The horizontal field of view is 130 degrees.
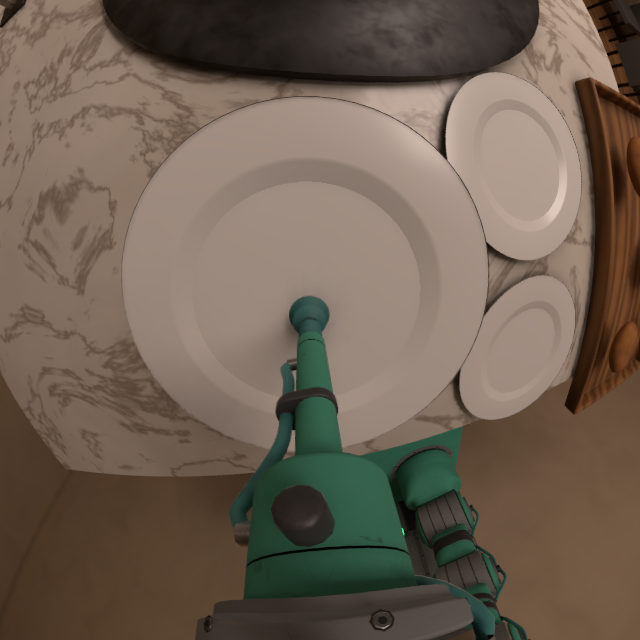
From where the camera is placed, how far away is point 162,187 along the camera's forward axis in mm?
171

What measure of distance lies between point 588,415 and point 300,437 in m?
2.446

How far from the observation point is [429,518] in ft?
1.525

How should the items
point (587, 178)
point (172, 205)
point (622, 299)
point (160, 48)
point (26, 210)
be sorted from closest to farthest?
1. point (172, 205)
2. point (160, 48)
3. point (26, 210)
4. point (587, 178)
5. point (622, 299)

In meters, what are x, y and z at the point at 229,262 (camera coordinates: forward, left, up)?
(0.206, 0.070, 0.044)

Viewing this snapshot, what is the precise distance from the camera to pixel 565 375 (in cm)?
50.4

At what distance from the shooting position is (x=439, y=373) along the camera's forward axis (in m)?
0.249

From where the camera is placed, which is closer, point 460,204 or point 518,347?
point 460,204

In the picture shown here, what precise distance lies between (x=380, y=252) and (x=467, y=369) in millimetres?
344

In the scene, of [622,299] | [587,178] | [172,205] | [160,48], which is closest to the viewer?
[172,205]

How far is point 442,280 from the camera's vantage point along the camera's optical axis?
21.5 cm

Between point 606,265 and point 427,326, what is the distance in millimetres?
526

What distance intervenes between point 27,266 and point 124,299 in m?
0.422

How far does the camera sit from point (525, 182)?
33.1cm

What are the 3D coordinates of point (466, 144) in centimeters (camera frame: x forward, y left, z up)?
(30.4, -20.5, 24.6)

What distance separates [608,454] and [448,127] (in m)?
2.176

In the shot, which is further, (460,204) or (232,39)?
(232,39)

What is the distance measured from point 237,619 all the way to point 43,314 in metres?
0.630

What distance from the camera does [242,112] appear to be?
0.156 meters

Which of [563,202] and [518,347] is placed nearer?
[563,202]

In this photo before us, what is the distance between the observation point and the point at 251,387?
249 mm

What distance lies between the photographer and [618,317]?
1.471 ft

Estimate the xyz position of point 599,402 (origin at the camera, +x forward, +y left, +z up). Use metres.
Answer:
(1.363, -2.199, -0.649)
